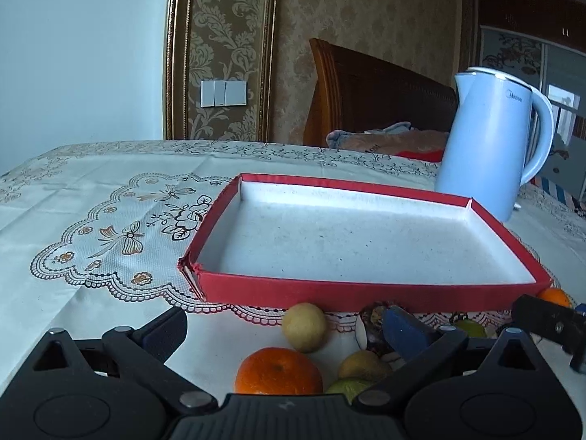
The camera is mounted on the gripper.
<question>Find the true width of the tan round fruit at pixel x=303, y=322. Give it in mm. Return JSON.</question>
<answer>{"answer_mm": 27}</answer>
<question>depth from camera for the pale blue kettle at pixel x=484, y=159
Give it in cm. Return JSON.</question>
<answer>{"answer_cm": 38.1}</answer>
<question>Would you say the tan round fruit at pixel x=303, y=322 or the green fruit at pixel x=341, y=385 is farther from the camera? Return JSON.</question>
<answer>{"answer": "tan round fruit"}</answer>
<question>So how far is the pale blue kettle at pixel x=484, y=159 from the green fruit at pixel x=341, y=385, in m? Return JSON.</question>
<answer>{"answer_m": 0.415}</answer>
